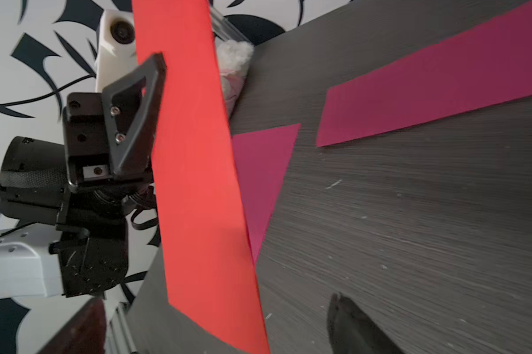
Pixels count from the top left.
Query: How far would my fingertips travel in a straight line to get to the red paper at (481, 68), in m? Round it. Tell me briefly.
Result: 0.35 meters from the fingertips.
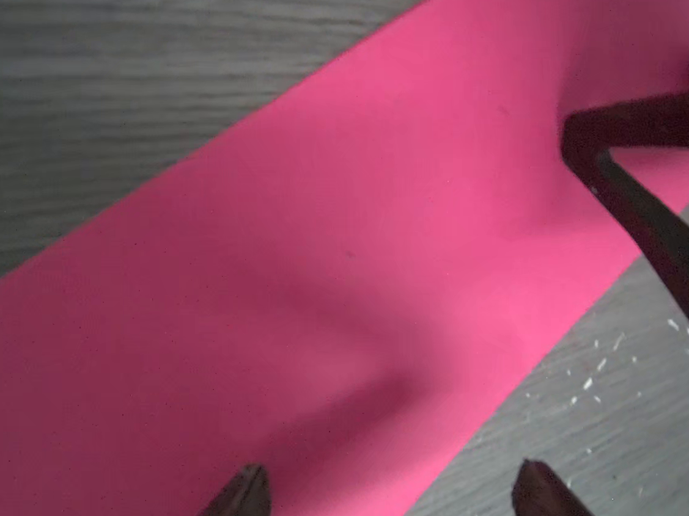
Query: How far would my fingertips travel in a straight line to get to the red paper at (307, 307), in m? Round it. Tell me briefly.
Result: 0.04 meters from the fingertips.
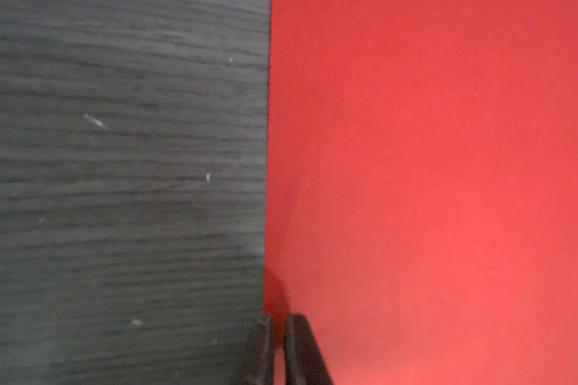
Query: How far would my fingertips travel in a straight line to get to the red sheet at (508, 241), in m? Round it. Tell me briefly.
Result: 0.08 meters from the fingertips.
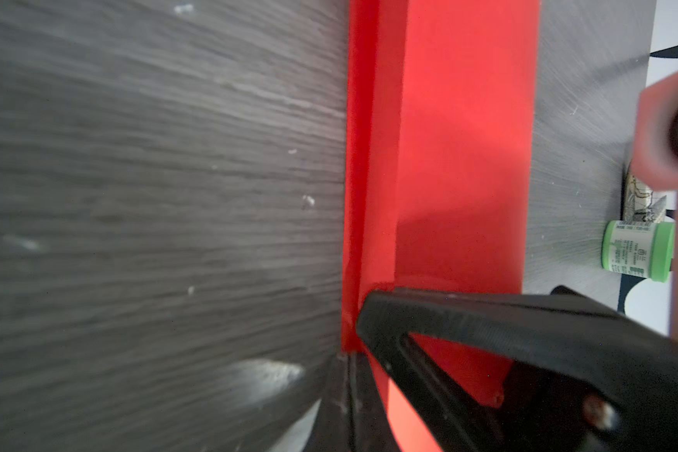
Query: How far would my fingertips travel in a straight line to get to the red sheet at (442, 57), in m? Round it. Tell me briefly.
Result: 0.11 meters from the fingertips.
